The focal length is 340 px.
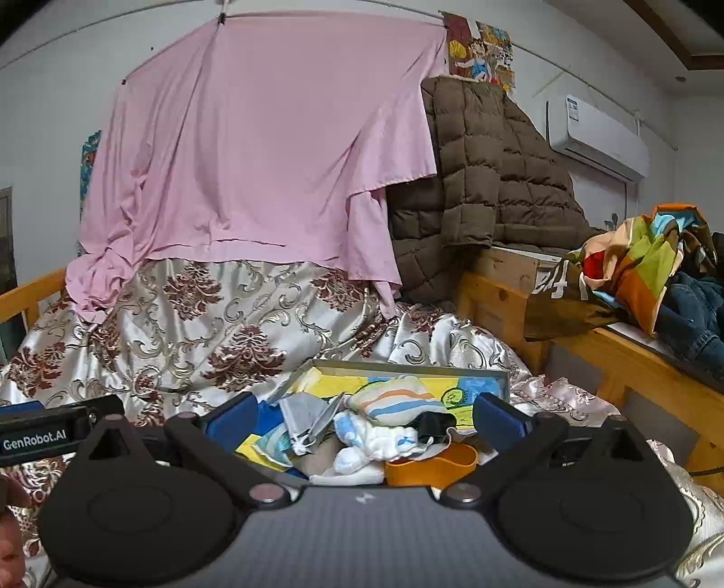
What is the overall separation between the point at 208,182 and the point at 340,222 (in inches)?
17.92

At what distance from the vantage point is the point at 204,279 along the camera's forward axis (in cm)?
73.7

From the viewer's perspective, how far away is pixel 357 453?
12.95 inches

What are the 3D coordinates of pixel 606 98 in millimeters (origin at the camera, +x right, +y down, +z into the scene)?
(1412, -1274, 1280)

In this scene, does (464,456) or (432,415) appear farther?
(432,415)

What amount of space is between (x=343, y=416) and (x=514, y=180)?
0.731 m

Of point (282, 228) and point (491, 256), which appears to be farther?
point (282, 228)

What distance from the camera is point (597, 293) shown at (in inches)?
16.23

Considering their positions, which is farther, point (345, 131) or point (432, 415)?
point (345, 131)

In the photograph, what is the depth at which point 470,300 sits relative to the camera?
0.754 meters

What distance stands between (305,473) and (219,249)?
642 mm

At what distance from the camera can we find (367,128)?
2.929ft

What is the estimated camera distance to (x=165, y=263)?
2.465 feet

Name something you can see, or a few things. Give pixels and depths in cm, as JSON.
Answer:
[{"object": "shallow grey metal tray", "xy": [407, 367], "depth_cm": 53.4}, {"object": "striped rolled sock", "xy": [394, 401], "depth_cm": 36.1}, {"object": "orange cup", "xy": [430, 466], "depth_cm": 31.5}, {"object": "grey face mask", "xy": [301, 414], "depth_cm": 40.9}, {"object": "pink sheet", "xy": [263, 149], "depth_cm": 96.8}, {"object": "brown quilted coat", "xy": [489, 181], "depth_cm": 66.3}]

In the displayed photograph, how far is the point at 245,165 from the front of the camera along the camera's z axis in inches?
37.63

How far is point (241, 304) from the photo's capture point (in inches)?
27.94

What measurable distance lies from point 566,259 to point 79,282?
109.1 cm

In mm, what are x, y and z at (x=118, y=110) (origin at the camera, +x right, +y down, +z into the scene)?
(-899, -739, 792)
